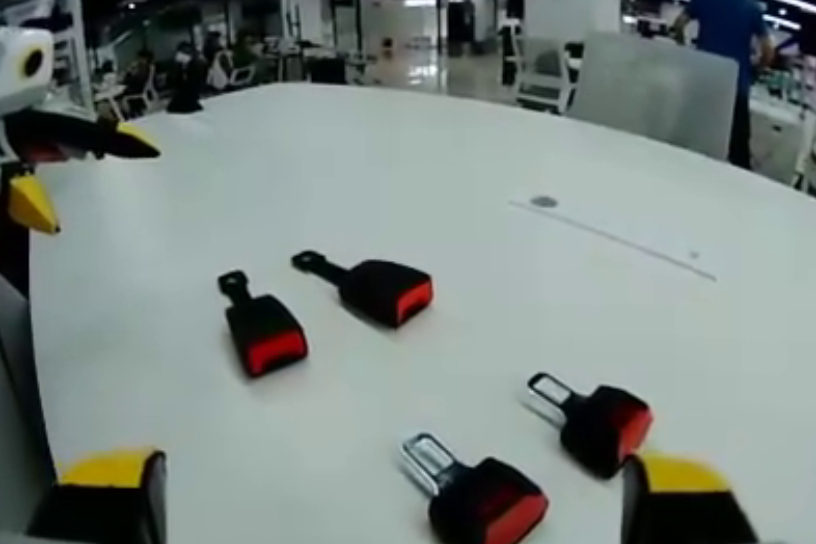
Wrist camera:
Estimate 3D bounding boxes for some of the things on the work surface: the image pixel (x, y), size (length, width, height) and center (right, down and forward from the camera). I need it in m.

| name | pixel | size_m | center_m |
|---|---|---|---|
| black seat belt buckle | [601, 430] | [0.084, 0.045, 0.029] | [0.107, 0.088, 0.246] |

